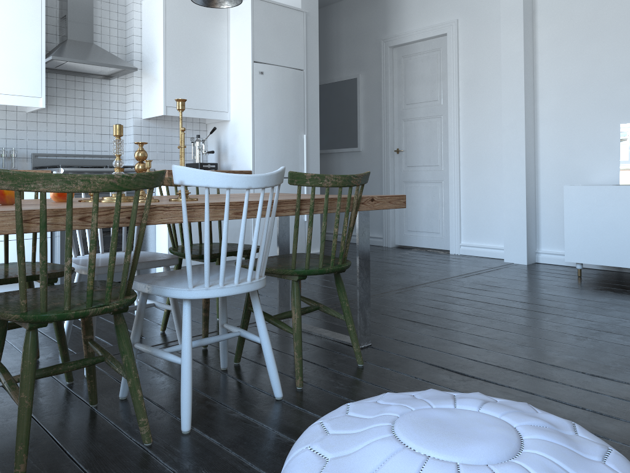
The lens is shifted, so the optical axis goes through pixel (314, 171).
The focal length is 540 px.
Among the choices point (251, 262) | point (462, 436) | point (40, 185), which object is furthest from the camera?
point (251, 262)

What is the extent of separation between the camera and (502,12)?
5.14 meters

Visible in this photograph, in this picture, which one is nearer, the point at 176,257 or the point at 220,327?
the point at 220,327

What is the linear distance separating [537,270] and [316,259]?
9.83 ft

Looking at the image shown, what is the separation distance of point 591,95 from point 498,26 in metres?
1.17

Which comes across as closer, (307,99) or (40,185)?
(40,185)

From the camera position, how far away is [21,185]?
4.50 ft

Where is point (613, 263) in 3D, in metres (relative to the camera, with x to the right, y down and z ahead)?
(2.25, 0.69, 4.09)

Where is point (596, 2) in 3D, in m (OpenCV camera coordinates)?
(2.45, -1.47, 4.71)

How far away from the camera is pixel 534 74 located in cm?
511

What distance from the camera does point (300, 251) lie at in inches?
194

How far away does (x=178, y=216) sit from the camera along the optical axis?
1.75 metres

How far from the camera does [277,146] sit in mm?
4757

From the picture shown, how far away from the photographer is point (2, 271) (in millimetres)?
2137

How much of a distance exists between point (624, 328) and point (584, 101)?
2543mm

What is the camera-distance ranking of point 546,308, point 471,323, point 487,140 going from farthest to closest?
point 487,140
point 546,308
point 471,323

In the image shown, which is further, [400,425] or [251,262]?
[251,262]

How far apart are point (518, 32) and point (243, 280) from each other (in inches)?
163

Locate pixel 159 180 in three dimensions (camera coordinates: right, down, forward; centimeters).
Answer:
(-47, 3, 165)

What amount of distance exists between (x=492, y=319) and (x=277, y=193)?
173 centimetres

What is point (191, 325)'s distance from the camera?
1.78 metres

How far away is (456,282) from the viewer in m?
4.15

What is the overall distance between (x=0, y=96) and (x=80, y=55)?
63 cm
